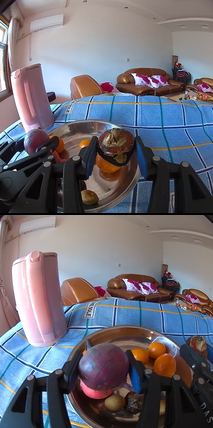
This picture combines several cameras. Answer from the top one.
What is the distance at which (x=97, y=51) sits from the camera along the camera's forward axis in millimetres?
2245

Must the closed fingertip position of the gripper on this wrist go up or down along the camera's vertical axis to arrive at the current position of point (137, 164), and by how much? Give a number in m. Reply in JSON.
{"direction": "down", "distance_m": 0.046}

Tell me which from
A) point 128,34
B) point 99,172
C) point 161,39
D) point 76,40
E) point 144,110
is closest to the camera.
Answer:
point 99,172

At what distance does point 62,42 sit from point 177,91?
341.2cm

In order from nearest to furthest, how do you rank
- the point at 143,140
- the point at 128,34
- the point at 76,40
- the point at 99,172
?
the point at 99,172
the point at 143,140
the point at 76,40
the point at 128,34

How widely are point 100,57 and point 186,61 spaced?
3456 millimetres

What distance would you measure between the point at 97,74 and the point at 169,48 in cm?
330.0

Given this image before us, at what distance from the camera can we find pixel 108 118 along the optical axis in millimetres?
308

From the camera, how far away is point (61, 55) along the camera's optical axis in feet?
6.359

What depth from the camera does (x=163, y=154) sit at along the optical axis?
173mm

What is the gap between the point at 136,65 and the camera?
2.777m

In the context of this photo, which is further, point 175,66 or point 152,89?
point 175,66

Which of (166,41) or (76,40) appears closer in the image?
(76,40)

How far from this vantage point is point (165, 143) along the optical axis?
20.2 centimetres

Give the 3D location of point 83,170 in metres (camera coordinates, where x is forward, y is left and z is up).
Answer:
(0.065, 0.018, -0.049)

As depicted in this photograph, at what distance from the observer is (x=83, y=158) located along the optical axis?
77 mm

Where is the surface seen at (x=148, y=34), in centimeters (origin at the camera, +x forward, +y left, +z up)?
(258.0, -135.2, 252.2)

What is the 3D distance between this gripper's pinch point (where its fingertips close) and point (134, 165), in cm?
6.3

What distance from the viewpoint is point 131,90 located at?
209.8cm

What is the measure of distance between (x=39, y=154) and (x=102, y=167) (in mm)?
103

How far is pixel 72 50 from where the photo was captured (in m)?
2.006

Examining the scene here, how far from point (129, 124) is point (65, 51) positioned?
2372 mm

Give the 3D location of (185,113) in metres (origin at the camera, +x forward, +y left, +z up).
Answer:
(0.245, -0.245, -0.017)

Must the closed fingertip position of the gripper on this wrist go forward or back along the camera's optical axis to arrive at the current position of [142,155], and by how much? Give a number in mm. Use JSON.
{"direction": "back", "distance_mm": 48}

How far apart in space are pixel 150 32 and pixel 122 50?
1503 mm

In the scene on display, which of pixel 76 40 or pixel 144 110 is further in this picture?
pixel 76 40

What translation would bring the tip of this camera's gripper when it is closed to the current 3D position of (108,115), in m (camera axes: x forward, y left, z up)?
(0.187, 0.005, 0.017)
